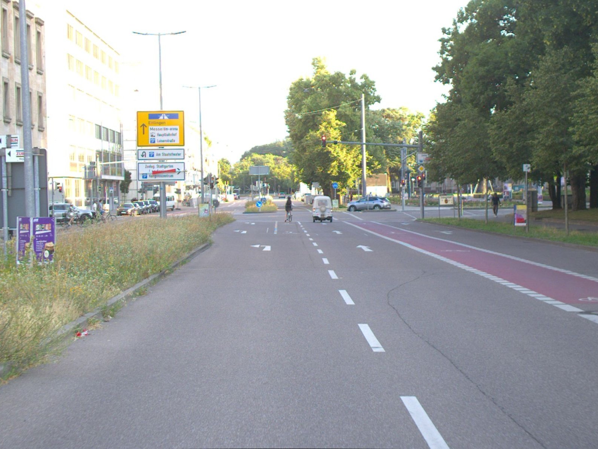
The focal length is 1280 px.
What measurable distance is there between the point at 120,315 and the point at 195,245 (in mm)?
16395

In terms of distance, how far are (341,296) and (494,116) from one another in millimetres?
52508

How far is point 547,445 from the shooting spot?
27.4 feet

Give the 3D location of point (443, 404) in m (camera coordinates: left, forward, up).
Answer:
(-1.12, 10.00, -1.39)

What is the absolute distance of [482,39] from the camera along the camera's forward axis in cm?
7649

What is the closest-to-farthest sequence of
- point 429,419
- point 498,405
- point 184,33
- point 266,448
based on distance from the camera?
1. point 266,448
2. point 429,419
3. point 498,405
4. point 184,33

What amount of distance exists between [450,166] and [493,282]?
54.1 m

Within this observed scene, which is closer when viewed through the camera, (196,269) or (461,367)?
(461,367)

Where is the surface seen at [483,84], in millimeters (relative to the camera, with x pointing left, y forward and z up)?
(-10116, 70252, 7595)

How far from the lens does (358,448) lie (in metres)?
8.12

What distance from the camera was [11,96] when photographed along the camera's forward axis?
242 ft

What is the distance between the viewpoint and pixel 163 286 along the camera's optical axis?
74.8 ft

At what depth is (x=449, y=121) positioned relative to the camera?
79120 millimetres

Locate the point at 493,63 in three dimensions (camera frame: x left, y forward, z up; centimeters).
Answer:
(-1035, 6808, 846)

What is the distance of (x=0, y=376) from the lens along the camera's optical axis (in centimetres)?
1033

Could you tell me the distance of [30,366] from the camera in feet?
36.8

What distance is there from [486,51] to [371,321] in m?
54.8

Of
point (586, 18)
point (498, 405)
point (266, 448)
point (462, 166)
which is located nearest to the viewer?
point (266, 448)

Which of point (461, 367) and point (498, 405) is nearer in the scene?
point (498, 405)

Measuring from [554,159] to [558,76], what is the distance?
3498 millimetres

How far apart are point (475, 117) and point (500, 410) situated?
6013 cm

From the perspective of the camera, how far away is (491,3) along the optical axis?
77.4 metres

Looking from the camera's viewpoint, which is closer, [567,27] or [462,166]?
[567,27]
